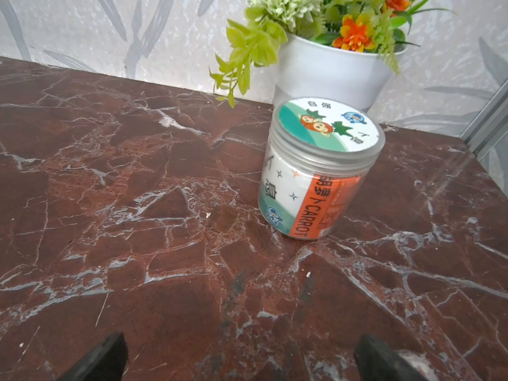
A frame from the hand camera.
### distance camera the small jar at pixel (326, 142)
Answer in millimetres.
Roughly 160 mm.

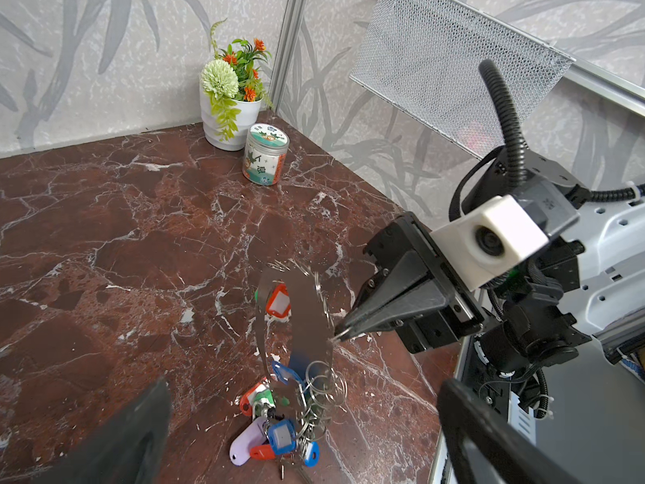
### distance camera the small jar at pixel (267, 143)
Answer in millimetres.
Roughly 520 mm.

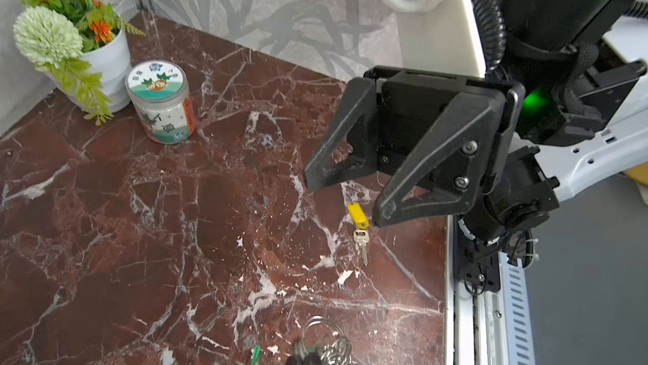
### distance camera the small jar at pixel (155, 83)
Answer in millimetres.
Roughly 431 mm.

